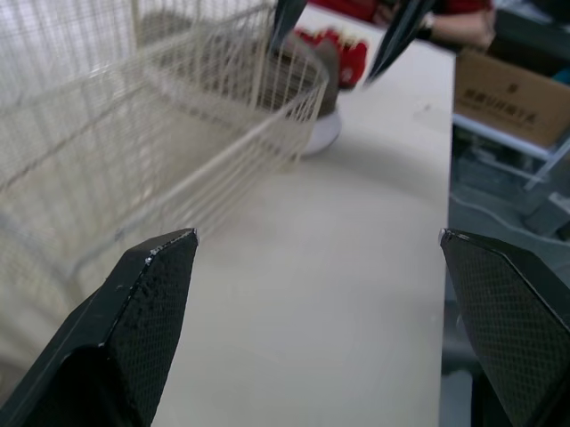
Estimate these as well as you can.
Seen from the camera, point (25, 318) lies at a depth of 0.22 m.
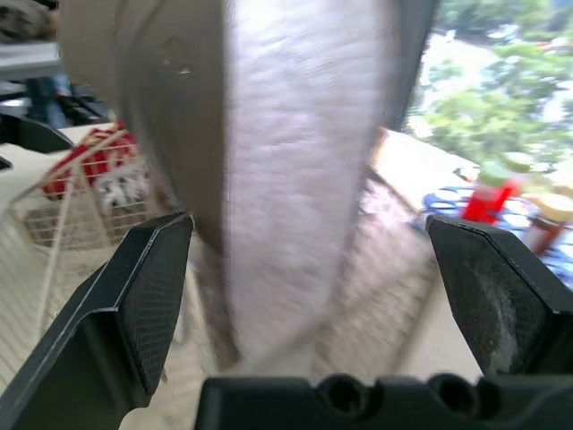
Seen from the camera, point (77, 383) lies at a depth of 0.06 m.
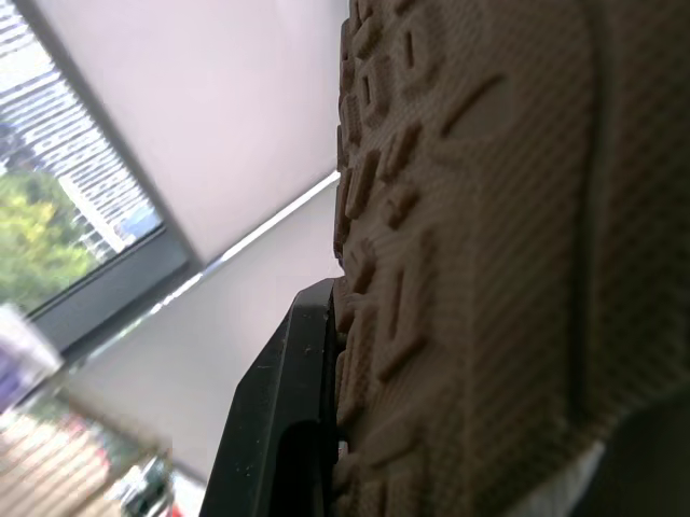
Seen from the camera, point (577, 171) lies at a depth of 0.04 m.
